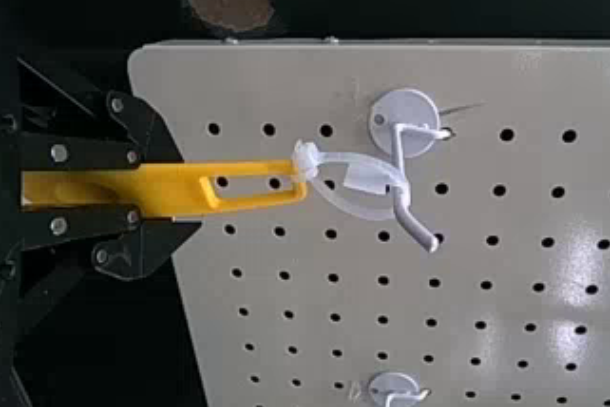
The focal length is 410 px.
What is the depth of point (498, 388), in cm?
26.4
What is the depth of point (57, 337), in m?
0.32
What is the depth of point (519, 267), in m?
0.23
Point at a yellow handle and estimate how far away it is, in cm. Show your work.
Pixel: (170, 189)
Endpoints: (164, 163), (166, 215)
Apparent span = √((166 − 164)² + (215 − 163)²) = 52 px
Real span ≈ 1.7 cm
Distance = focal length × real span / apparent span = 410 × 1.7 / 52 = 13.4 cm
